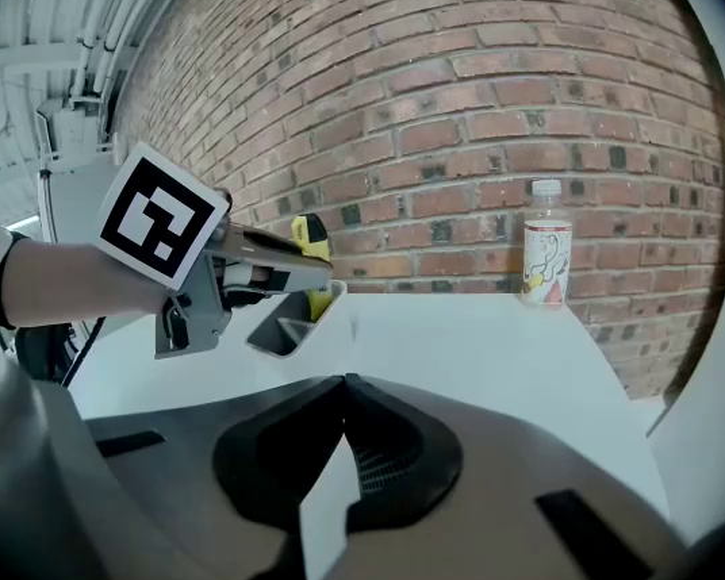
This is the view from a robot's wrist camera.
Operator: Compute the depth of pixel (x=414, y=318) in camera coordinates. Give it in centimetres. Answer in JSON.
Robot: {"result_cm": 31}
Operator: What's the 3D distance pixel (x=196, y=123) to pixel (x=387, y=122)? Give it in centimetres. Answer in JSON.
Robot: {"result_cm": 67}
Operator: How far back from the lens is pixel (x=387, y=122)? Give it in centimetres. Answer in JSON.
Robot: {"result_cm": 30}
